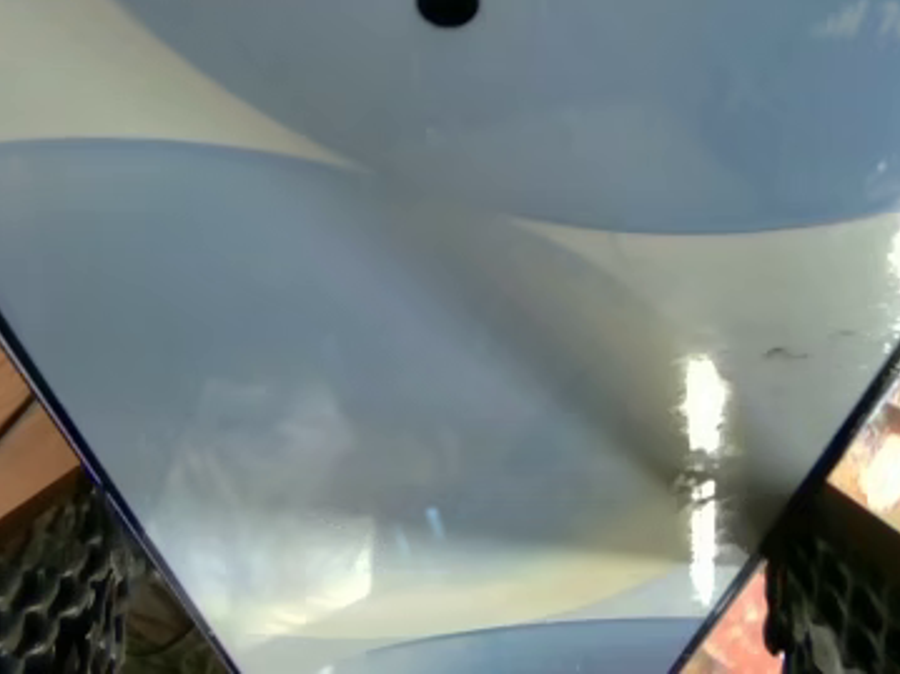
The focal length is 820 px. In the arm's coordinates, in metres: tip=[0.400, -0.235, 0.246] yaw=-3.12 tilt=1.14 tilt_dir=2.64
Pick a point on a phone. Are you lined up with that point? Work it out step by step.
Phone: pixel (470, 174)
Where the gripper would land if it went straight down: (460, 512)
Gap right in the picture ≈ 0.006 m
Gap up in the picture ≈ 0.053 m
Picture right, in the arm's axes = (cos(yaw), sin(yaw)) = (cos(-3.12), sin(-3.12)) = (-1.000, -0.022)
Picture up, in the arm's axes = (-sin(yaw), cos(yaw)) = (0.022, -1.000)
Move = gap right × picture right + gap up × picture up = 0.006 × (-1.000, -0.022) + 0.053 × (0.022, -1.000) = (-0.005, -0.053) m
Goal = tip + move = (0.400, -0.235) + (-0.005, -0.053) = (0.395, -0.288) m
Length of the move = √((-0.005)² + (-0.053)²) = 0.053 m
Lined up (within 0.02 m)? 0.053 ≥ 0.02, so no
